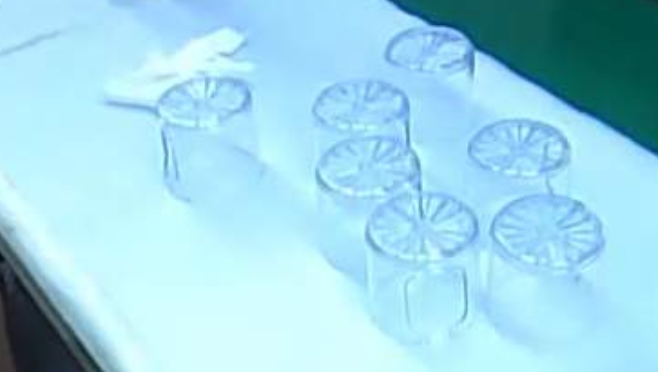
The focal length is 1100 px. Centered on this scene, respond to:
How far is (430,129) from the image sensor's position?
71.2 centimetres

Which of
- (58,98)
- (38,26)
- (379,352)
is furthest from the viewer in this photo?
(38,26)

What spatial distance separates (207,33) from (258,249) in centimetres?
23.3

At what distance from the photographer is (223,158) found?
69.7 cm

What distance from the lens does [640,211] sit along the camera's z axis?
2.034ft

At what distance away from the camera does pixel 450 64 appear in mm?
702

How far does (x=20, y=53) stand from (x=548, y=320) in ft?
1.66

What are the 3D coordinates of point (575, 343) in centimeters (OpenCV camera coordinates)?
(12.6, 8.1, 55.6)

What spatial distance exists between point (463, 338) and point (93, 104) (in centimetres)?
35.5

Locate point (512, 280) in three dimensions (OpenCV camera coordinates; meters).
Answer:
(0.095, 0.049, 0.566)

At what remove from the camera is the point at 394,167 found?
0.60 meters

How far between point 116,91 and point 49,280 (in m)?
0.19

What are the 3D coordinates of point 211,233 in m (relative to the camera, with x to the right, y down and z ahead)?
(-0.070, 0.028, 0.665)

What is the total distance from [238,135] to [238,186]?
0.141ft

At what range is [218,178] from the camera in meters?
0.68

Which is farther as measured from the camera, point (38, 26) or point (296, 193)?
point (38, 26)

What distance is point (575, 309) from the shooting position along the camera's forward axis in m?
0.57

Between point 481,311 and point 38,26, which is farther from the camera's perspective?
point 38,26

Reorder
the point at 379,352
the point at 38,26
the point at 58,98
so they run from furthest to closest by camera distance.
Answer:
the point at 38,26
the point at 58,98
the point at 379,352

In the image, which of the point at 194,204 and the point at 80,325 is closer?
the point at 80,325

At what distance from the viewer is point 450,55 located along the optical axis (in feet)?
2.33

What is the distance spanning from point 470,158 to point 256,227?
0.14m

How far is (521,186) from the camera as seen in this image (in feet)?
1.89
